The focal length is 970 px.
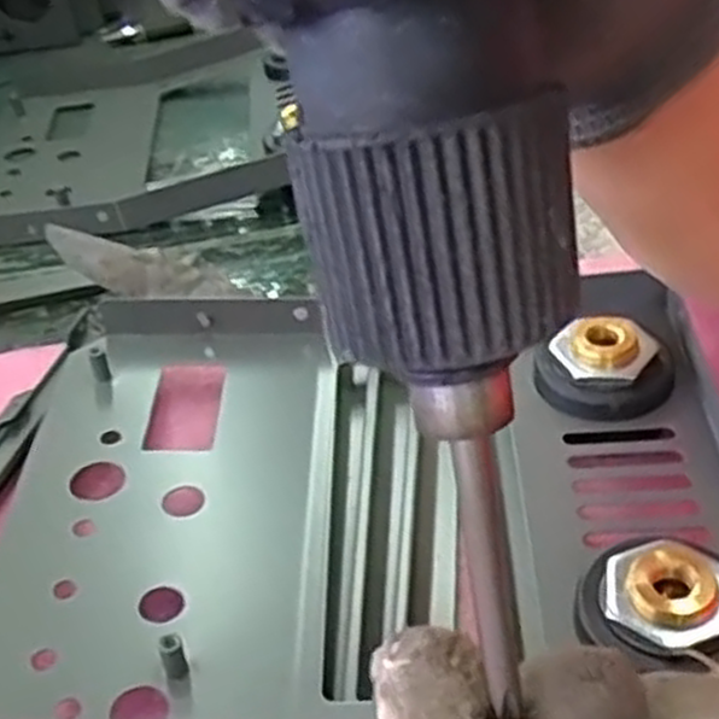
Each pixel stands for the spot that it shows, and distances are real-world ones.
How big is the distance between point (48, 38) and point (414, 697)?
22.91 inches

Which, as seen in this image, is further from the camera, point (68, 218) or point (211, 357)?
point (68, 218)

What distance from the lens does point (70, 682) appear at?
215 mm

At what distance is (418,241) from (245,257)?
0.295 meters

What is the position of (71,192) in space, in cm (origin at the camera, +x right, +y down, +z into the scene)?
(-13.3, -7.7, 44.7)

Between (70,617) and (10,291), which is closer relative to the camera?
(70,617)

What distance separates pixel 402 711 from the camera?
5.52 inches

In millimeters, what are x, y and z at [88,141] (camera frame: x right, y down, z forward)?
(-137, -110, 492)

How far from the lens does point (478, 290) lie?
0.104 m

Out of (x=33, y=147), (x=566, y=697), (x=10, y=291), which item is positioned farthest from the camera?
(x=33, y=147)

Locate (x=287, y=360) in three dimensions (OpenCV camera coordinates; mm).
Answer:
(-24, 0, 317)

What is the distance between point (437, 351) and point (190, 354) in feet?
0.736

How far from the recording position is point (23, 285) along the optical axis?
0.381 metres

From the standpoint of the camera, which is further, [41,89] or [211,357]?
[41,89]

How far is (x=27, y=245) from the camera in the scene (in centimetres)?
40.9

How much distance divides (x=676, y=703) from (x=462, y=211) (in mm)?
89

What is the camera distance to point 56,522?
25.4 centimetres

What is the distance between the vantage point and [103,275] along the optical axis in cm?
34.6

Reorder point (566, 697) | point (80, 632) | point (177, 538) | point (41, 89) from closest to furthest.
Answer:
point (566, 697) → point (80, 632) → point (177, 538) → point (41, 89)

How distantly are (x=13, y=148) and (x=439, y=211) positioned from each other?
1.426 feet

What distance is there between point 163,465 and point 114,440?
1.9 cm

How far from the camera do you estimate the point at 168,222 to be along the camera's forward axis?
413mm

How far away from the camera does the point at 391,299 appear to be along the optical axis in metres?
0.105
